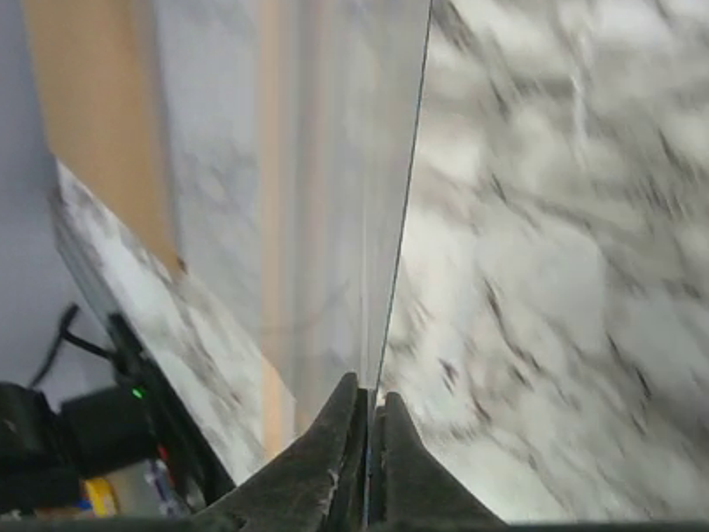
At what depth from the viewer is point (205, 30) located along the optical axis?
0.295 m

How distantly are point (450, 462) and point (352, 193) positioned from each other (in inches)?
3.77

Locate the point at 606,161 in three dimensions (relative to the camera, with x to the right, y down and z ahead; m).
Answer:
(0.052, -0.022, 0.140)

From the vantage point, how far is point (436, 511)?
0.260ft

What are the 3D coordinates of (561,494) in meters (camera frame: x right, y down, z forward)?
(0.054, 0.060, 0.173)

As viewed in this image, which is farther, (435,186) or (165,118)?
(165,118)

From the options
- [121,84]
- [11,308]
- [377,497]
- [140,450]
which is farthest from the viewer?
[11,308]

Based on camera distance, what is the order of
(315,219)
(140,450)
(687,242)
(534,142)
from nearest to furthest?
(687,242) → (534,142) → (315,219) → (140,450)

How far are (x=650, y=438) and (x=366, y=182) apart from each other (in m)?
0.122

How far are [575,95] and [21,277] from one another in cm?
71.5

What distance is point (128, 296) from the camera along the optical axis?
21.03 inches

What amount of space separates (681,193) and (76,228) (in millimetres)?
602

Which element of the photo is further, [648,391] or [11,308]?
[11,308]

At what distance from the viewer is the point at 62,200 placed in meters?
0.680

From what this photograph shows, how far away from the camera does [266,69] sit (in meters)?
0.258

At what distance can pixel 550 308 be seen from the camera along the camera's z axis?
0.162m

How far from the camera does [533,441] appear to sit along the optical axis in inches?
7.01

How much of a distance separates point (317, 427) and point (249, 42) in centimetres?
18.8

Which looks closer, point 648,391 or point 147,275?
point 648,391

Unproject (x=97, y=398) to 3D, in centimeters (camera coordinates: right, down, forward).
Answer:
(-18.7, 9.7, 50.8)

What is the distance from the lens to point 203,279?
37.4 cm

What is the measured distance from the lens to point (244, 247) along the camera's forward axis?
12.43 inches

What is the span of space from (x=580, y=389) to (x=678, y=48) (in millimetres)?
79
